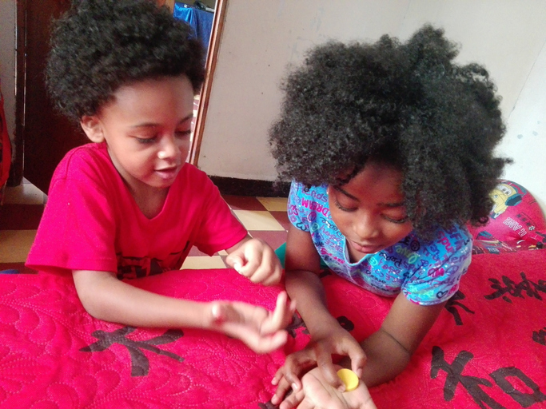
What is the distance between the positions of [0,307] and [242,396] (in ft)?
1.22

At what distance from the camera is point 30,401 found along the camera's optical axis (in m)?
0.44

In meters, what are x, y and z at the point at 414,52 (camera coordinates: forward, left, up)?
(0.61, -0.22, 0.24)

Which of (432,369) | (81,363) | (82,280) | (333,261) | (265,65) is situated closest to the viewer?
(81,363)

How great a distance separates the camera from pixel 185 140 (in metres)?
0.69

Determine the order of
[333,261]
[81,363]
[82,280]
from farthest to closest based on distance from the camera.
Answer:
[333,261]
[82,280]
[81,363]

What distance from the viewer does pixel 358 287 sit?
0.89m

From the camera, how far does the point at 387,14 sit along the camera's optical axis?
2.09m

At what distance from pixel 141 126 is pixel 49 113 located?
116 cm

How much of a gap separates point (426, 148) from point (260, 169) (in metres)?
1.75

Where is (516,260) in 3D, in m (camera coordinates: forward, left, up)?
(1.18, -0.74, -0.17)

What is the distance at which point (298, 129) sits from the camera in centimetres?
61

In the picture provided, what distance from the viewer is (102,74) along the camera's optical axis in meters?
0.60

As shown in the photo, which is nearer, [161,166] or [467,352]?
[161,166]

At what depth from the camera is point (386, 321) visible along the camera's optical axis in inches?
29.4

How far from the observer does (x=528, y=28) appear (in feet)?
5.93

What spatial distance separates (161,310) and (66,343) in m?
0.13

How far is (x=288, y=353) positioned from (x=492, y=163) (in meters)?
0.46

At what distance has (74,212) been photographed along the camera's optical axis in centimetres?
61

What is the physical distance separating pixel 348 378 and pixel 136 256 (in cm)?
46

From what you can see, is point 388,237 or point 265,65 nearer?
point 388,237

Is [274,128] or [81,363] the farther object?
[274,128]

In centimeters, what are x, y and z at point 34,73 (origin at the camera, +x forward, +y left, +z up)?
(150, 93, 51)
